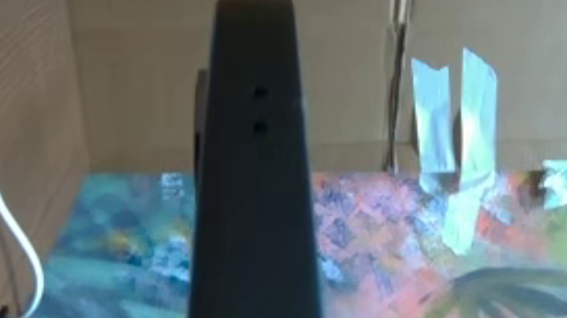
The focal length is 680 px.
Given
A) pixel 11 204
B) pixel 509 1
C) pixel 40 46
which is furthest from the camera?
pixel 509 1

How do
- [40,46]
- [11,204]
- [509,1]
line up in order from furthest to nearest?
[509,1], [40,46], [11,204]

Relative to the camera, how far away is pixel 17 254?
673 mm

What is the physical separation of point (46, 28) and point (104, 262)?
0.428m

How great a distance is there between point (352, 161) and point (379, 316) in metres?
0.308

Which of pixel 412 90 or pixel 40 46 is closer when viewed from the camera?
pixel 40 46

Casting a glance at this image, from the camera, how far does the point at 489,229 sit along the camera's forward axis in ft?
3.517

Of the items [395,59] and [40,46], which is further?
[395,59]

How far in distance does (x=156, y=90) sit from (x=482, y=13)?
449 mm

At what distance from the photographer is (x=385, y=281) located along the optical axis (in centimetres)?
111.0

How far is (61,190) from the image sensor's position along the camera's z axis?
830 mm

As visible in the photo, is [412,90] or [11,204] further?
[412,90]

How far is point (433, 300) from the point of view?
1.132m

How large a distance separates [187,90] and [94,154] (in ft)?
0.560

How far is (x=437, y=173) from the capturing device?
1016 mm

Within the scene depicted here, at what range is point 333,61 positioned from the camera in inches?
36.72

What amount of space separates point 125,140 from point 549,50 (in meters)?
0.601

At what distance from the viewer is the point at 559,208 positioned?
1058 mm

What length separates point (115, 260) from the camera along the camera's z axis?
42.37 inches

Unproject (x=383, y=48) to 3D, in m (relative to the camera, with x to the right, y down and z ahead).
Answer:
(0.133, -0.147, 0.929)

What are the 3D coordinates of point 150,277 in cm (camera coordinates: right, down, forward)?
(-21.9, 19.5, 109.3)

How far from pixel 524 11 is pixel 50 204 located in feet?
2.153

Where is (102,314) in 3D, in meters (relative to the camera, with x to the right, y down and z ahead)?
(-0.306, 0.264, 1.116)
